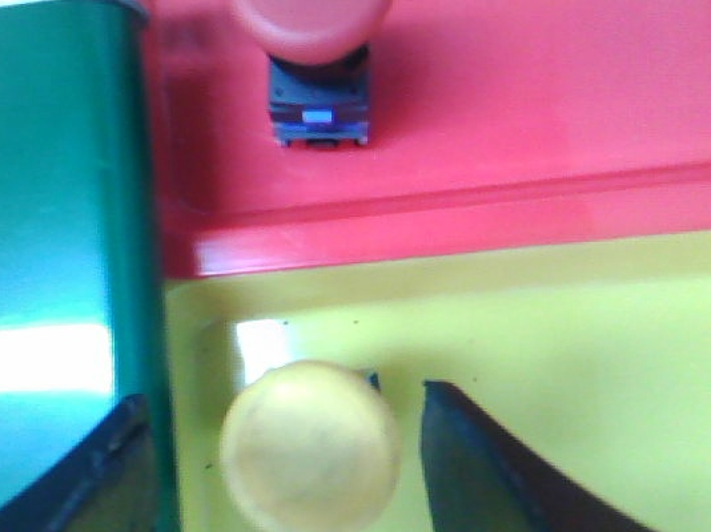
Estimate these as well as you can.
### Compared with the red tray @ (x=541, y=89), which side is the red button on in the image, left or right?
Left

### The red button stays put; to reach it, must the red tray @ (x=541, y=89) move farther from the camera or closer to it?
Closer

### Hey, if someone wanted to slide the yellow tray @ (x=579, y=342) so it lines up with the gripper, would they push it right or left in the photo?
Left

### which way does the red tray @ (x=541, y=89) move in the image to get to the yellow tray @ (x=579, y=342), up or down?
Down

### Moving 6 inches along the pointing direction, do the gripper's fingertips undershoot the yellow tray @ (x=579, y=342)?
Nope

